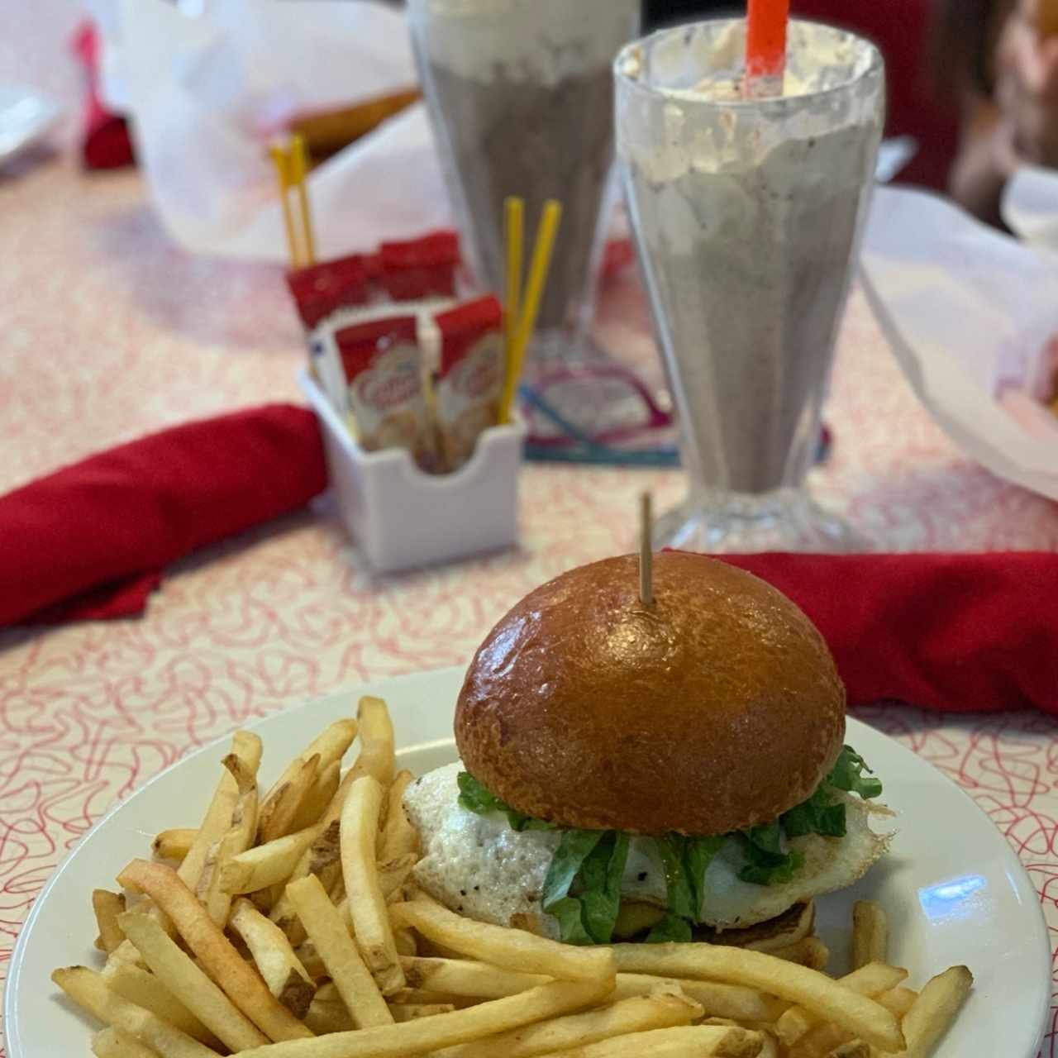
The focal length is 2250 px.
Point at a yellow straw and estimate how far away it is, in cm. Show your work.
Location: (531, 301)
Edge pixels: (502, 421), (555, 201)
Apparent size = √((555 − 502)² + (421 − 201)²) = 226 px
Physical size ≈ 8.4 cm
Distance from the camera = focal length × physical size ÷ apparent size = 2250 × 8.4 ÷ 226 = 83.6 cm
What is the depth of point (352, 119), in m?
1.14
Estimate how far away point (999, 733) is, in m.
0.72
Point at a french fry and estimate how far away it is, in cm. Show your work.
Location: (507, 945)
Edge pixels: (389, 910), (612, 974)
Apparent size = √((612 − 389)² + (974 − 910)²) = 232 px
Physical size ≈ 5.8 cm
Distance from the camera = focal length × physical size ÷ apparent size = 2250 × 5.8 ÷ 232 = 56.2 cm
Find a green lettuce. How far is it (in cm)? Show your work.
Location: (680, 857)
Edge pixels: (544, 883), (880, 790)
Apparent size = √((880 − 544)² + (883 − 790)²) = 349 px
Physical size ≈ 9.2 cm
Distance from the camera = focal length × physical size ÷ apparent size = 2250 × 9.2 ÷ 349 = 59.3 cm
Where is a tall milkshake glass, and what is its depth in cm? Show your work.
Location: (750, 261)
Edge pixels: (737, 20), (750, 549)
Apparent size = √((750 − 737)² + (549 − 20)²) = 529 px
Physical size ≈ 18.4 cm
Distance from the camera = focal length × physical size ÷ apparent size = 2250 × 18.4 ÷ 529 = 78.3 cm
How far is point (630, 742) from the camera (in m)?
0.58
